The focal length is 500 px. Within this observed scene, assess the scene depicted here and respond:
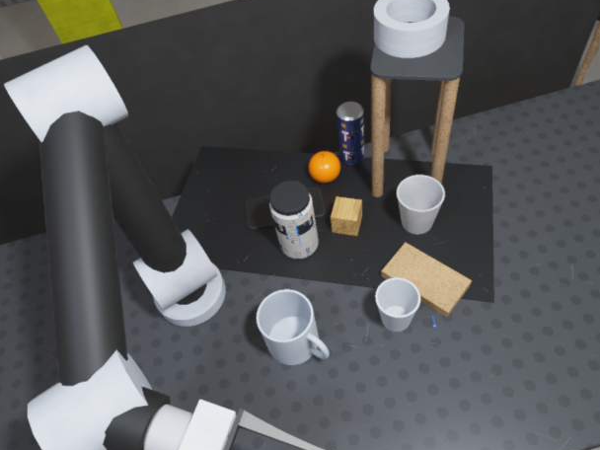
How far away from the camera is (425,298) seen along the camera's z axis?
2.817ft

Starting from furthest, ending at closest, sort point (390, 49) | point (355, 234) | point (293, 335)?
point (355, 234), point (293, 335), point (390, 49)

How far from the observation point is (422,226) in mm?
929

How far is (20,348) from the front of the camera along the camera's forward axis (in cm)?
91.9

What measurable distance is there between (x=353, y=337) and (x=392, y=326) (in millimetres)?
70

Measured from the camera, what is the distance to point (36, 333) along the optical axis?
93.4cm

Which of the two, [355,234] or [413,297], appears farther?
[355,234]

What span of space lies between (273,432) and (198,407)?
8.7 centimetres

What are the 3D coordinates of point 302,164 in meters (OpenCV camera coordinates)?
(0.005, -0.132, 1.095)

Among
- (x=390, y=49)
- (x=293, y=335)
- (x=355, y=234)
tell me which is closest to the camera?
(x=390, y=49)

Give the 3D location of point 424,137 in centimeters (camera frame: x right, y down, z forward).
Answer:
(27.3, -19.1, 110.1)

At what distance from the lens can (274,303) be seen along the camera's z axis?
2.732ft

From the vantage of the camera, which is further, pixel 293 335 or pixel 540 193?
pixel 540 193

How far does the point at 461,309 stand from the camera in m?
0.86

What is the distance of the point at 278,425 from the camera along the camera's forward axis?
788 mm

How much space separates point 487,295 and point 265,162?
0.53 meters

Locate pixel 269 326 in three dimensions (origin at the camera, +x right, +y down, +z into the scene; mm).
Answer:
(-52, 173, 864)

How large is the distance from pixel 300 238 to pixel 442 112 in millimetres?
319

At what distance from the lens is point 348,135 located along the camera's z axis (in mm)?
1005

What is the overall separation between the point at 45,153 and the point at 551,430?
781 mm

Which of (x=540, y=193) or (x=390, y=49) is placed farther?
(x=540, y=193)

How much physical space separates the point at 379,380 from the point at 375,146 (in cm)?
40.1

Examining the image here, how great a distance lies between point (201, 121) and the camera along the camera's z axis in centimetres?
128.4
